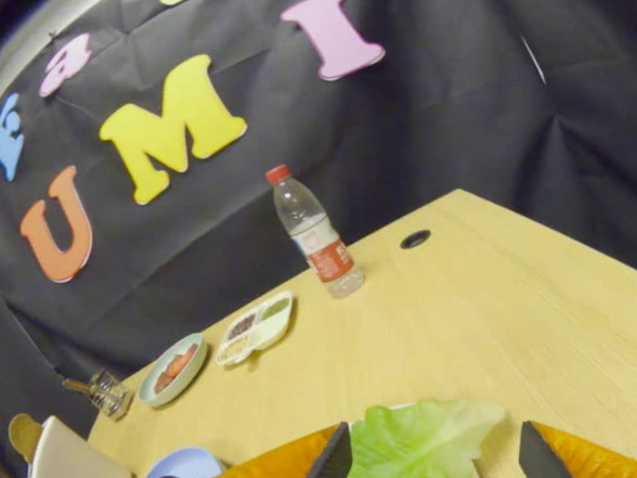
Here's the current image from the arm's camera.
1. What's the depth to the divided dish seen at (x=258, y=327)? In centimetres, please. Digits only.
57.3
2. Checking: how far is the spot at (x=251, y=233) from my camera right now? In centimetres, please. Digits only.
87.8
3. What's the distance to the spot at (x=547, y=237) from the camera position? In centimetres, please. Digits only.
35.5
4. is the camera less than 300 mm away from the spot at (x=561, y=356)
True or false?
true
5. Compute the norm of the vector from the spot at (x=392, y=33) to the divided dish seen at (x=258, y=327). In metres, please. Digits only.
0.821
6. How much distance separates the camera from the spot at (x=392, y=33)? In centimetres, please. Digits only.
73.2
